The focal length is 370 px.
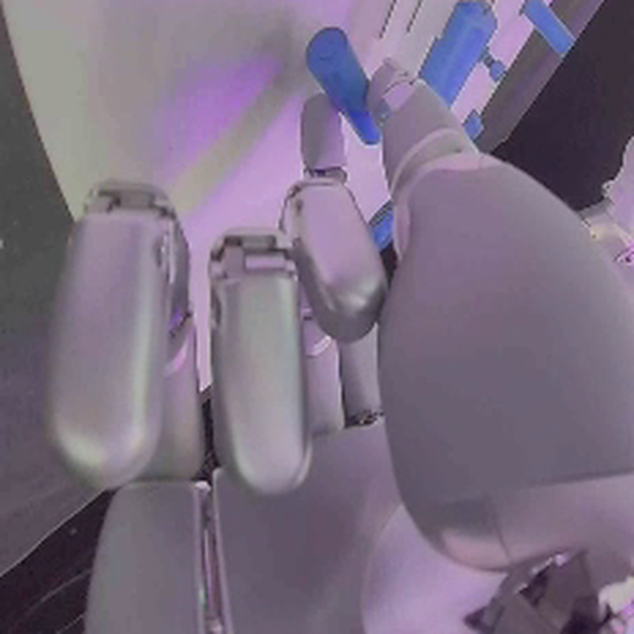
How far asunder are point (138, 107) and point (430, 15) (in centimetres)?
11.4

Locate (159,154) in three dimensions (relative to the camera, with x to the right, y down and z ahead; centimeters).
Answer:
(-5.3, -3.9, 11.2)

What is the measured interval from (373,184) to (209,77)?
0.195m

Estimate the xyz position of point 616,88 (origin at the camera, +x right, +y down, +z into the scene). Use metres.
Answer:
(0.603, -0.349, 0.512)

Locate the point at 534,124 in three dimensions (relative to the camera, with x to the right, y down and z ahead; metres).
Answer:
(0.495, -0.343, 0.690)

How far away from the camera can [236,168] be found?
0.146 m

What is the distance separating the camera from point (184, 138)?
0.114 metres

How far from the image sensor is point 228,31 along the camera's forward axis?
9.2 cm

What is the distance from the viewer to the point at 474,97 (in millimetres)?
272

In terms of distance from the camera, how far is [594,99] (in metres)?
0.559

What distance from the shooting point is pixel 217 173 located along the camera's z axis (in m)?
0.141

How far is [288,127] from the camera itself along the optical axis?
0.489 ft

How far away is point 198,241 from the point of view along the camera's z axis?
169mm

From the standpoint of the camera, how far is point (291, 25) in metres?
0.105
